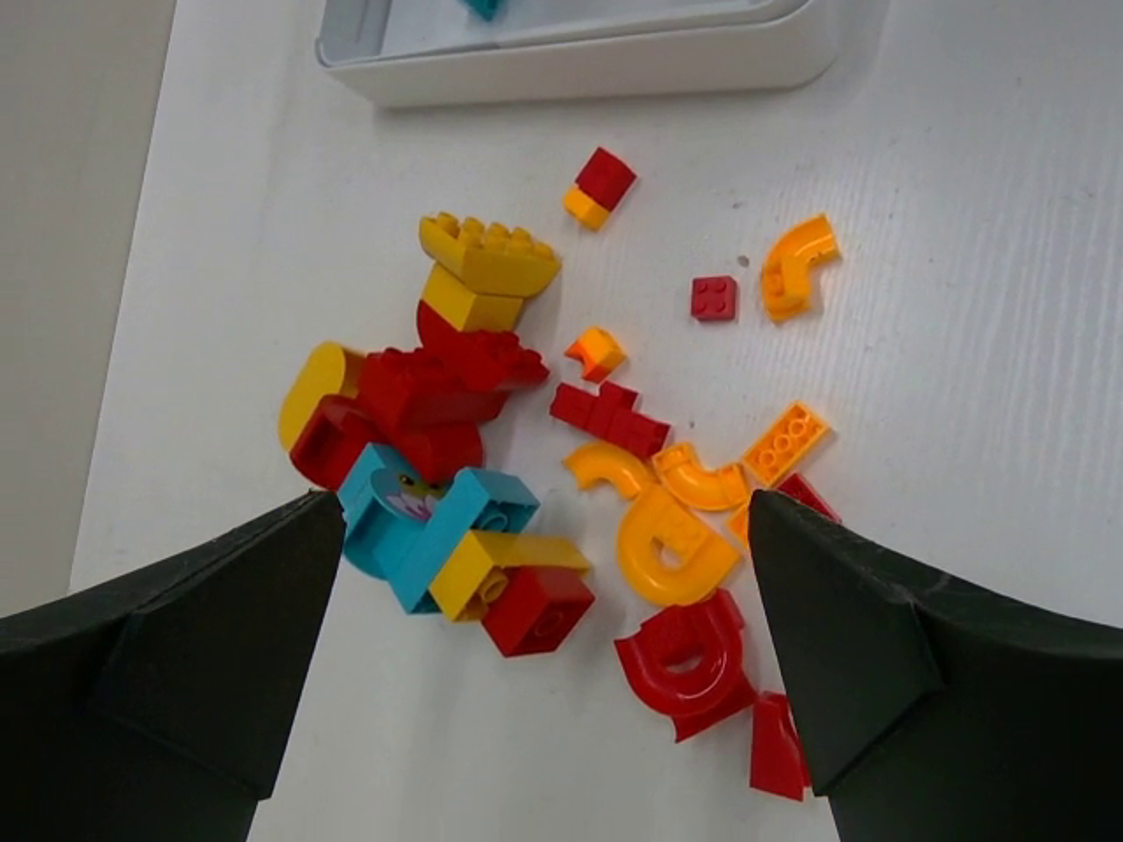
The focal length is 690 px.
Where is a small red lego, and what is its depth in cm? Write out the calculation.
Position in the image: (711, 293)
Edges: (692, 298), (736, 298)
Span in the image = 736 - 692 = 44 px
Real span ≈ 1.8 cm
Depth = focal length × real span / span in the image = 690 × 1.8 / 44 = 28.2 cm
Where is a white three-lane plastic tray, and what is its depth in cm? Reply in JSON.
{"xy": [660, 60], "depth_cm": 27.7}
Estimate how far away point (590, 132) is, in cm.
32.4
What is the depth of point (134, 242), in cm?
52.3
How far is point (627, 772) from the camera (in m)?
0.289
